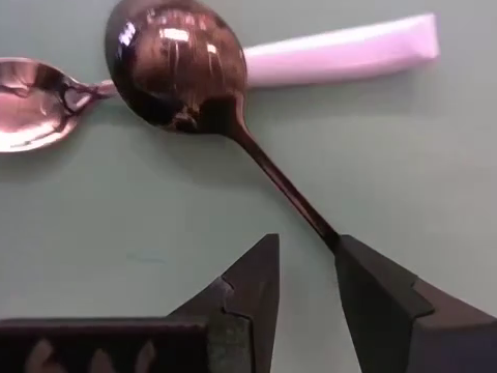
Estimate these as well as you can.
Query: What's the lateral misalignment of the spoon at (177,63) relative to the jaws (cm)?
Result: 4.0 cm left
Query: If we only count the gripper's forward direction, how far is the spoon at (177,63) from the fingertips (cm)?
Result: about 0.8 cm
Query: In the tool frame, what's the up-or-down component of the offset to the spoon at (177,63) from the tool axis (cm)?
Result: 5.7 cm up
